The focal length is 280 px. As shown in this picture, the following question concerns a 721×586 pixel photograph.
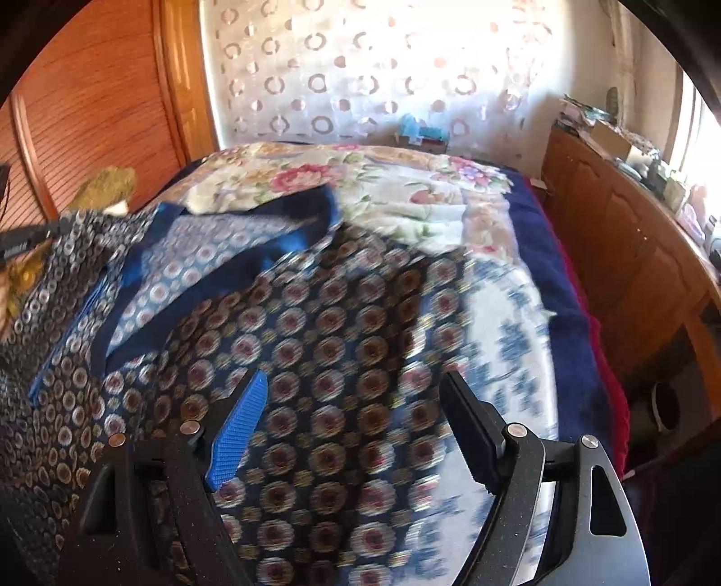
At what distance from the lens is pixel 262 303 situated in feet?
0.528

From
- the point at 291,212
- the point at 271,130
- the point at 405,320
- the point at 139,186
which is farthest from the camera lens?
the point at 271,130

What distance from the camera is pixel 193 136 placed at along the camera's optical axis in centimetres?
152.6

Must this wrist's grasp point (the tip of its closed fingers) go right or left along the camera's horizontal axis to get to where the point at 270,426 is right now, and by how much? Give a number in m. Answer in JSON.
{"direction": "left", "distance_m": 0.041}

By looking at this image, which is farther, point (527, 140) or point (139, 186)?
point (527, 140)

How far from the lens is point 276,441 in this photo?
0.114 metres

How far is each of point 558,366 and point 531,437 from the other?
49.3cm

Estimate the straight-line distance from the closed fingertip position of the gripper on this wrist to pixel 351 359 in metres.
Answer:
0.010

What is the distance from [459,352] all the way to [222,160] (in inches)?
51.66

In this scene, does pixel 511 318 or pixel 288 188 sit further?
pixel 288 188

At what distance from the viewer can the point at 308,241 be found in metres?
0.202

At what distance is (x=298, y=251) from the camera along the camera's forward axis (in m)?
0.195

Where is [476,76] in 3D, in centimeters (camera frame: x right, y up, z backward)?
(74.6, 134.8, -115.4)

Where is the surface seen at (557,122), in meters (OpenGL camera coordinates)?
(1.321, 1.139, -1.149)

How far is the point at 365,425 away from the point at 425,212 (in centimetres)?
72.8

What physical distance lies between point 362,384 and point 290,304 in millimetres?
64

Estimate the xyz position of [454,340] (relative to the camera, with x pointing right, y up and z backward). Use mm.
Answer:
(52, -22, -137)

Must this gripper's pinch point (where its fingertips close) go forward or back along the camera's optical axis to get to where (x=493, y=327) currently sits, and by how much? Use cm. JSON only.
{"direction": "forward", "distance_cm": 3.2}

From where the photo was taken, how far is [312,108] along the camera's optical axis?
1.559 metres

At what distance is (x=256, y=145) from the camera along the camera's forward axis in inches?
45.80

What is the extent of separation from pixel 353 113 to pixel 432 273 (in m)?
1.850

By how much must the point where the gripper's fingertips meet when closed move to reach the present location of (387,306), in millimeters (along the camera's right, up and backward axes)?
(18, 32, -25)

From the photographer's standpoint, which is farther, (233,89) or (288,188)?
(233,89)

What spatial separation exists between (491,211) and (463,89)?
1.161m

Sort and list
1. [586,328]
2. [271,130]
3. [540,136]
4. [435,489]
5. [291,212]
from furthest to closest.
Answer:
[271,130]
[540,136]
[586,328]
[291,212]
[435,489]

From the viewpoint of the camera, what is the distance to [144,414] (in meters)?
0.114

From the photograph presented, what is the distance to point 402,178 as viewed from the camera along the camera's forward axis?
912 millimetres
